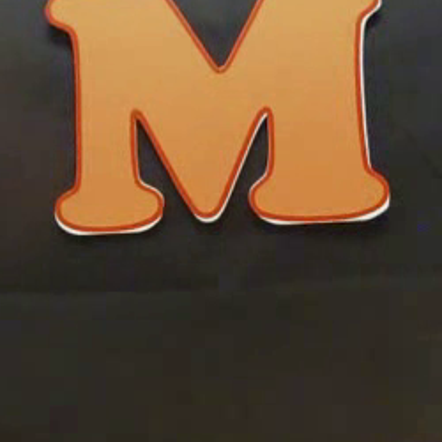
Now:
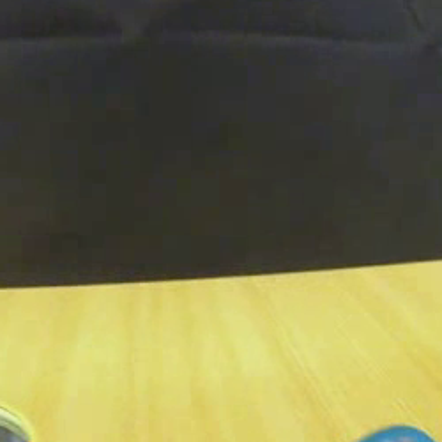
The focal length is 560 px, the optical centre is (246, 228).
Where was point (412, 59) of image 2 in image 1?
out of view
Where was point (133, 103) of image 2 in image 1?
[233, 339]
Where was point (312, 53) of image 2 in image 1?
[389, 285]
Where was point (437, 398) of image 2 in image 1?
out of view
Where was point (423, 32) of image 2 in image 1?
out of view
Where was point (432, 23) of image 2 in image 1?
out of view
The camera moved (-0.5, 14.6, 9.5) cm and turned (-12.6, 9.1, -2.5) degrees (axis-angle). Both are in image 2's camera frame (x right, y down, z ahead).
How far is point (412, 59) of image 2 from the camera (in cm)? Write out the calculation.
Match in image 1: out of view, so can't triangulate
Depth by eye ≈ 57.7 cm
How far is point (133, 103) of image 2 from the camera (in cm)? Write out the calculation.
Match in image 1: (233, 339)
Lens distortion: too large to triangulate
Depth by eye ≈ 55.3 cm
